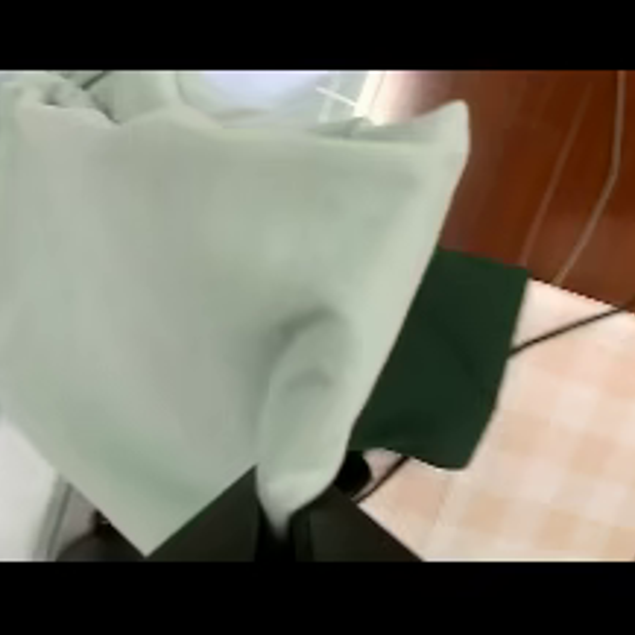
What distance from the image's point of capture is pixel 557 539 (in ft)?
1.88

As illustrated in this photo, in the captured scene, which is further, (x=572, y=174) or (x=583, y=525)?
(x=572, y=174)

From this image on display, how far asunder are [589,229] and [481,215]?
0.822 ft

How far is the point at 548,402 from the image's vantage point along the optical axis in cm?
55.2

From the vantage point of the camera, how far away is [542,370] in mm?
546

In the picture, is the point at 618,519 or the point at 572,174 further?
the point at 572,174

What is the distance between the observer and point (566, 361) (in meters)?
0.55

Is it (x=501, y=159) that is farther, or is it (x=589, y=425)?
(x=501, y=159)

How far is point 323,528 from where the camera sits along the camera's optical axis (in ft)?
0.47

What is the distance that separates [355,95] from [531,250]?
1049 millimetres

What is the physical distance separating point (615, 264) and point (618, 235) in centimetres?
6.1

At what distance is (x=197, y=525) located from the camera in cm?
14.5

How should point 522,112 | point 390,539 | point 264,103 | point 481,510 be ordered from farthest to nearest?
1. point 522,112
2. point 481,510
3. point 264,103
4. point 390,539

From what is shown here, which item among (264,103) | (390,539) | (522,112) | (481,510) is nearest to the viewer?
(390,539)

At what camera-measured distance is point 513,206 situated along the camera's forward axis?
1412 millimetres

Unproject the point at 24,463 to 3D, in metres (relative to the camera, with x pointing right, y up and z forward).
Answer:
(-0.191, -0.096, 0.424)

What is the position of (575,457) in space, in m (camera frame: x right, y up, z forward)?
(0.213, -0.117, 0.568)

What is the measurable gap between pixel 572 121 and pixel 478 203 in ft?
0.81

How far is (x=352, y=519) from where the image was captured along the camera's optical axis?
148 mm

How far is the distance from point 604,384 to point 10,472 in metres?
0.46

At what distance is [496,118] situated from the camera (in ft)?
4.51

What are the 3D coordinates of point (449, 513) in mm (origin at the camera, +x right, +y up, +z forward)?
(105, -157, 536)

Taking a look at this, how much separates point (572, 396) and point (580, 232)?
0.99m
